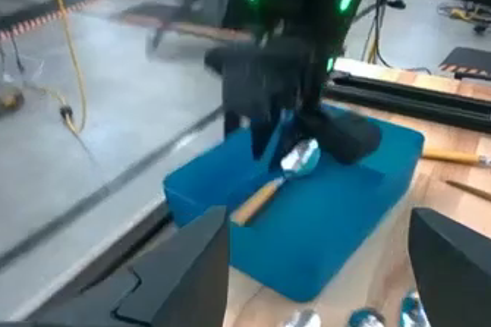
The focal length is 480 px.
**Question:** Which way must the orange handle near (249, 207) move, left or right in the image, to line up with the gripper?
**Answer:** right

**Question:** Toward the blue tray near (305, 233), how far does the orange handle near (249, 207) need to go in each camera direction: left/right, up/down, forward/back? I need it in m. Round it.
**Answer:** right by 0.06 metres, down by 0.03 metres and back by 0.02 metres

